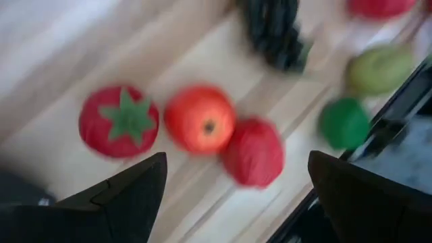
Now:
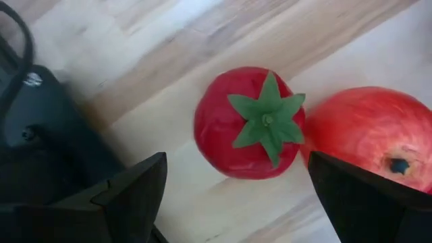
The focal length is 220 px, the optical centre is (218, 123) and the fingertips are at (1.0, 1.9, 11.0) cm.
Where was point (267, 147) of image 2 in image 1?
[132, 136]
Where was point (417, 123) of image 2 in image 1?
[216, 105]
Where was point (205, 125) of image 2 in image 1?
[87, 128]
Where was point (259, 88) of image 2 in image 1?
[118, 101]
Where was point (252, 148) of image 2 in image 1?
[122, 138]
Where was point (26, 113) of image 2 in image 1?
out of view
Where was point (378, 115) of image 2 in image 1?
[197, 103]
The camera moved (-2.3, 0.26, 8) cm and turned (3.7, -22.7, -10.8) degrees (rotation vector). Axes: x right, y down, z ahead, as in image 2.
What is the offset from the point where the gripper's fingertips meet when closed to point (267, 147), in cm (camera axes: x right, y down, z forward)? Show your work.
In image 1: (132, 136)
Lens distortion: small
Corrected for the turn = (132, 136) rotated by (-3.7, 22.7, 10.8) degrees = (220, 142)
Parallax in x = 220 - 267 = -47 px
Pixels from centre = 220 - 218 = 2 px
Depth = (focal length · move right - pixels from centre · move ahead) / parallax = (220 · (-2.3) - 2 · 8) / (-47) = (-506 - 16) / (-47) = -522 / (-47) = 11.1 cm
Right of the camera = (x - centre x) · depth / focal length = (267 - 218) · 11.1 / 220 = 2.5 cm
Down from the camera = (y - centre y) · depth / focal length = (147 - 123) · 11.1 / 220 = 1.2 cm
From the fingertips = (right, down, depth) - fingertips = (2.5, 1.2, 11.1) - (1.0, 1.9, 11.0) = (1.5, -0.7, 0.1) cm
Between the fingers? yes
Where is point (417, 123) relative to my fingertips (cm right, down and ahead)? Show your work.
In image 1: (216, 105)
Lens distortion: small
Corrected for the turn = (216, 105) rotated by (-3.7, 22.7, 10.8) degrees = (309, 127)
Parallax in x = 309 - 417 = -108 px
Pixels from centre = 309 - 218 = 91 px
Depth = (focal length · move right - pixels from centre · move ahead) / parallax = (220 · (-2.3) - 91 · 8) / (-108) = (-506 - 728) / (-108) = -1234 / (-108) = 11.4 cm
Right of the camera ≈ 10.5 cm
Down from the camera ≈ 0.0 cm
From the fingertips = (right, down, depth) - fingertips = (10.5, 0.0, 11.4) - (1.0, 1.9, 11.0) = (9.5, -1.9, 0.4) cm
Between the fingers? no
